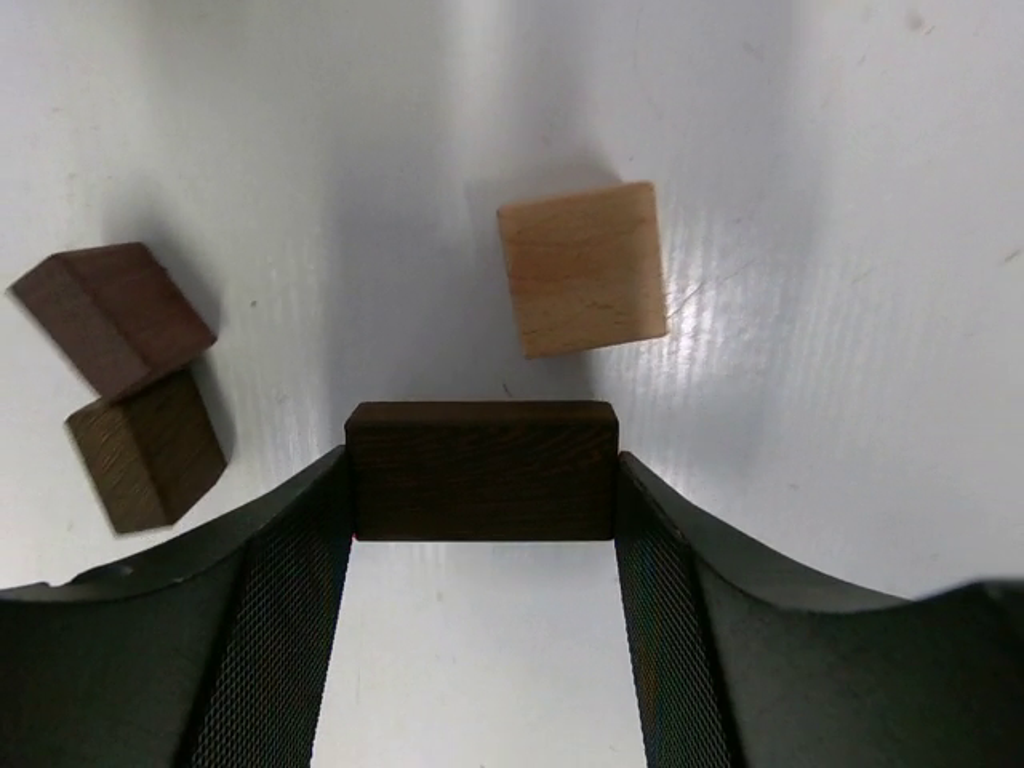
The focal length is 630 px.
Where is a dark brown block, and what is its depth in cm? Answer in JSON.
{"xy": [148, 447], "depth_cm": 13.4}
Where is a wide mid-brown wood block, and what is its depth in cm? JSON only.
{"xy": [442, 471], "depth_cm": 13.6}
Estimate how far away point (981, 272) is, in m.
0.15
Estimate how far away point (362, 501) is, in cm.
13.9
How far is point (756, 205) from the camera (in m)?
0.14
